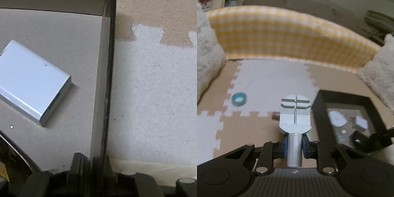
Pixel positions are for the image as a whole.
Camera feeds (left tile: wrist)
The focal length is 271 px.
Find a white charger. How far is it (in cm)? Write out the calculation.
Location: (28, 82)
Edges: (6, 102), (37, 54)
Size in the image = sqrt((37 - 6)^2 + (102 - 54)^2) = 57 px
Physical size ≈ 3.5 cm
Depth = focal length * physical size / size in the image = 271 * 3.5 / 57 = 16.6 cm
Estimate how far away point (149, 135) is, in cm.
17.9
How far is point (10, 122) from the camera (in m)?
0.173
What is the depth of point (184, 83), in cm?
19.3
